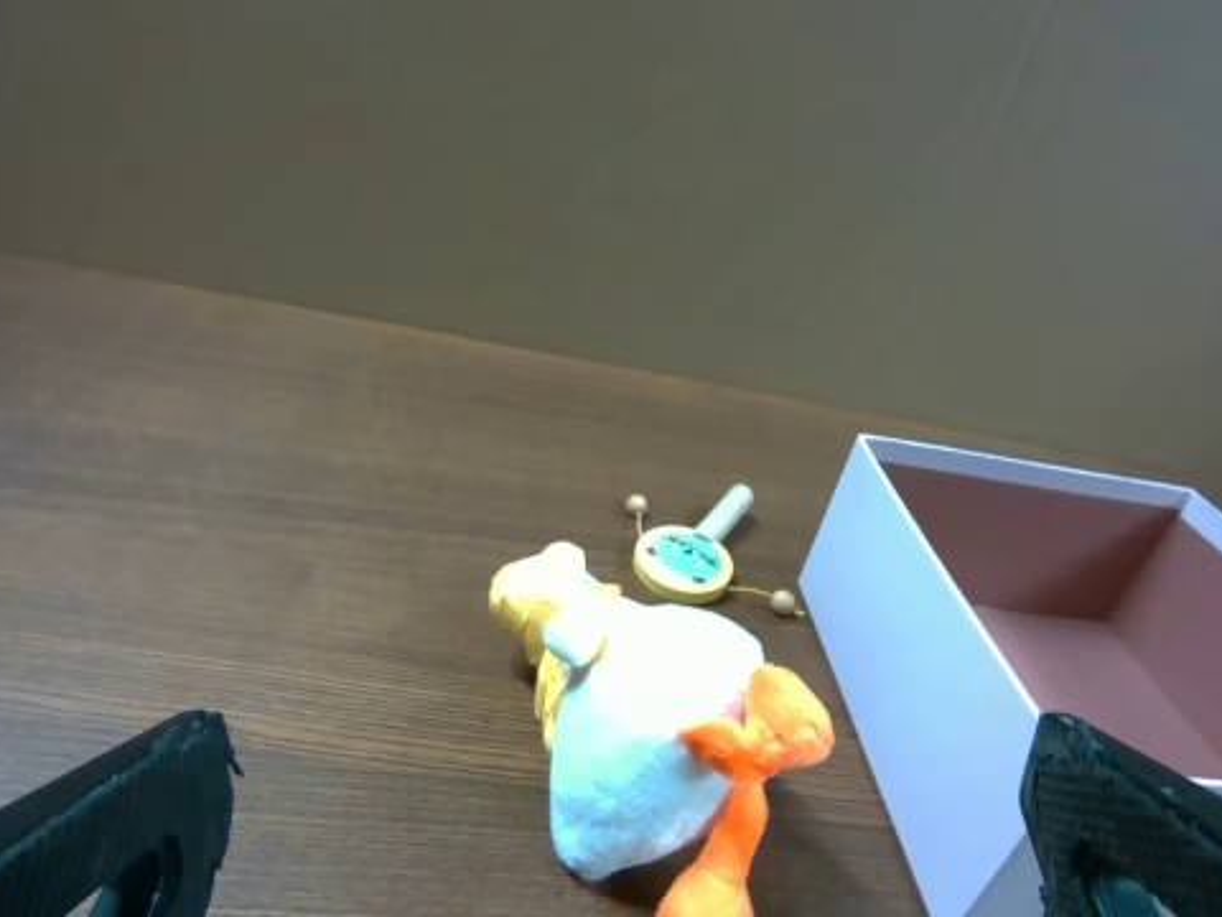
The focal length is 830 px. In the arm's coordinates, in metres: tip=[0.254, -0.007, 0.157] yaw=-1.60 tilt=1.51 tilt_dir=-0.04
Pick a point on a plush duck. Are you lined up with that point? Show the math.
Plush duck: pixel (678, 722)
Going straight down, the gripper lands: below the picture
Error right in the picture ≈ 0.037 m
Error up in the picture ≈ 0.102 m
Picture right, in the arm's axes = (cos(yaw), sin(yaw)) = (cos(-1.60), sin(-1.60)) = (-0.029, -1.000)
Picture up, in the arm's axes = (-sin(yaw), cos(yaw)) = (1.000, -0.029)
Move = error right · picture right + error up · picture up = 0.037 · (-0.029, -1.000) + 0.102 · (1.000, -0.029) = (0.101, -0.040) m
Target = tip + move = (0.254, -0.007) + (0.101, -0.040) = (0.355, -0.047) m
Length of the move = √(0.101² + (-0.040)²) = 0.109 m
Lined up (within 0.02 m)? 0.109 ≥ 0.02, so no
